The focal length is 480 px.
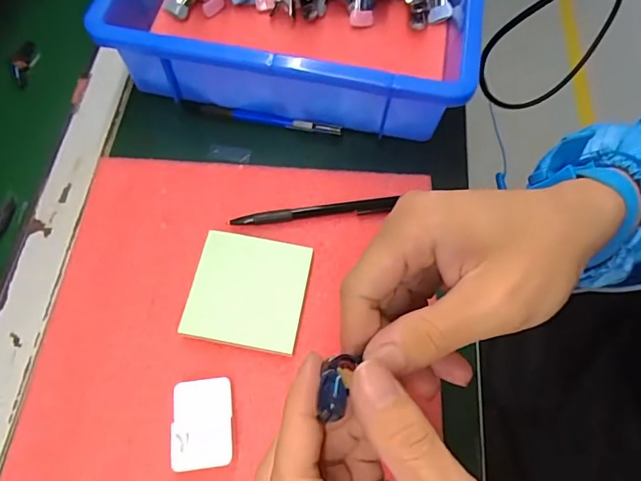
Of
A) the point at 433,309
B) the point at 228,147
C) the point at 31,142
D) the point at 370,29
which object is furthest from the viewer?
the point at 31,142

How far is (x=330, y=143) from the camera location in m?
0.414

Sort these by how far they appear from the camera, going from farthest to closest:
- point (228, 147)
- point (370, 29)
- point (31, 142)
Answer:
point (31, 142)
point (370, 29)
point (228, 147)

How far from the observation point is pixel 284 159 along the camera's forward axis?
41.4 centimetres

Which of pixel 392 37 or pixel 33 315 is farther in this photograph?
pixel 392 37

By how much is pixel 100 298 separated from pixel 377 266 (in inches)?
8.66

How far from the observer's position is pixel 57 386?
309mm

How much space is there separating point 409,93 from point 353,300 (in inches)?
7.60

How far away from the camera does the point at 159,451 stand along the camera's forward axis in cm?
29.9

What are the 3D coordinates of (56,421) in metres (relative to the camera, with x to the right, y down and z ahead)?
(-0.164, 0.112, 0.300)

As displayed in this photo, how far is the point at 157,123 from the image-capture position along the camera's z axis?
16.30 inches

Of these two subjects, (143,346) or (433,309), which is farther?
(143,346)

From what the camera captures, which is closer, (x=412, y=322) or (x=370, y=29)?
(x=412, y=322)

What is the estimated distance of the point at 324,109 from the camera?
15.25 inches

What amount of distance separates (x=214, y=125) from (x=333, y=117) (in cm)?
10.2

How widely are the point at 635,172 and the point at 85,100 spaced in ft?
1.349

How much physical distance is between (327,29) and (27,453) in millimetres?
403

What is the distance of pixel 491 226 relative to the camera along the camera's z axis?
198 mm

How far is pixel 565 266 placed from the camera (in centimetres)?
20.3

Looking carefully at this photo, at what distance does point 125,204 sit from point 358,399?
266 mm

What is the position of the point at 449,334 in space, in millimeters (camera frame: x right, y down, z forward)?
(52, 38, 196)

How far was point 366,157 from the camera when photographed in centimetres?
42.0

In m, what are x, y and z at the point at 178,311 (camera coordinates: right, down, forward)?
(-0.099, 0.049, 0.335)
